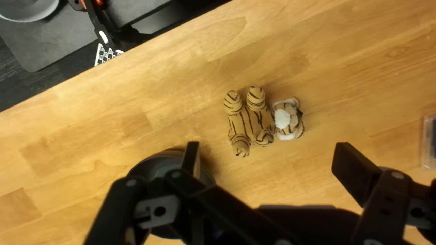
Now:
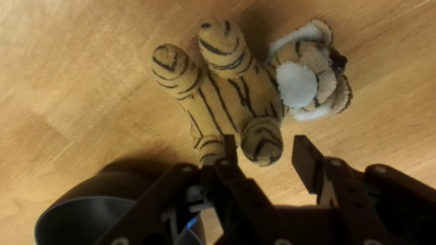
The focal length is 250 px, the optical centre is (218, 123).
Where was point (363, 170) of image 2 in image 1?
[308, 179]
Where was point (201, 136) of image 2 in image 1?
[235, 134]
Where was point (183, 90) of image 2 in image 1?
[234, 110]
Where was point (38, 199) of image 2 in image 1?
[111, 163]
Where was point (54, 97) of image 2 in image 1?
[158, 104]
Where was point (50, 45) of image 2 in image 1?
[170, 79]
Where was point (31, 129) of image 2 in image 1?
[134, 118]
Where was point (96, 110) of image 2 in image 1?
[176, 116]
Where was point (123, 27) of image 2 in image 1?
[208, 80]
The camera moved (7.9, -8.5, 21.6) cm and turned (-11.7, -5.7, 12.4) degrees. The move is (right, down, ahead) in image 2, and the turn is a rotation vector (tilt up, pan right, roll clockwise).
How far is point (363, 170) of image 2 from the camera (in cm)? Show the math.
In image 1: (308, 179)
Lens distortion: small
With the camera's turn undone = (308, 179) rotated by (11.7, 5.7, -12.4) degrees = (340, 105)
Shift in y = 105 - 170 = -65 px
Pixels from centre = 105 - 123 = -18 px
Depth = (focal length * move down - pixels from centre * move ahead) / shift = (250 * (-8.5) - (-18) * 21.6) / (-65) = (-2125 - (-388.8)) / (-65) = -1736.2 / (-65) = 26.7 cm
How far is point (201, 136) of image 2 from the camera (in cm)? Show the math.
In image 1: (235, 134)
Lens distortion: small
With the camera's turn undone = (235, 134) rotated by (11.7, 5.7, -12.4) degrees = (257, 76)
Shift in y = 76 - 136 = -60 px
Pixels from centre = 76 - 123 = -47 px
Depth = (focal length * move down - pixels from centre * move ahead) / shift = (250 * (-8.5) - (-47) * 21.6) / (-60) = (-2125 - (-1015.2)) / (-60) = -1109.8 / (-60) = 18.5 cm
